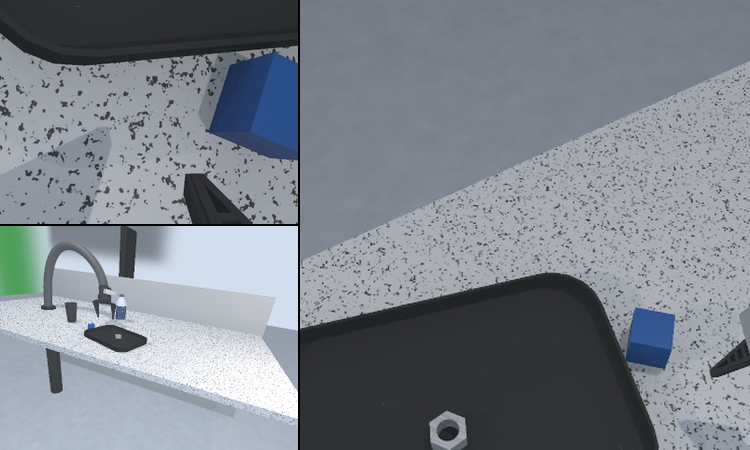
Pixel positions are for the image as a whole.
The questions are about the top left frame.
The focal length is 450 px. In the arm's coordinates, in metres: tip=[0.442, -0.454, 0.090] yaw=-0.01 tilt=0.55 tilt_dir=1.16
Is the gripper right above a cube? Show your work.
Cube: at (275, 108)
Where the gripper would land: (12, 170)
Error right in the picture ≈ 0.094 m
Error up in the picture ≈ 0.023 m
Picture right, in the arm's axes = (cos(yaw), sin(yaw)) = (cos(-0.01), sin(-0.01)) = (1.000, -0.010)
Picture up, in the arm's axes = (-sin(yaw), cos(yaw)) = (0.010, 1.000)
Move = error right · picture right + error up · picture up = 0.094 · (1.000, -0.010) + 0.023 · (0.010, 1.000) = (0.094, 0.022) m
Target = tip + move = (0.442, -0.454) + (0.094, 0.022) = (0.536, -0.432) m
Length of the move = √(0.094² + 0.022²) = 0.097 m
Lined up (within 0.02 m)? 0.097 ≥ 0.02, so no
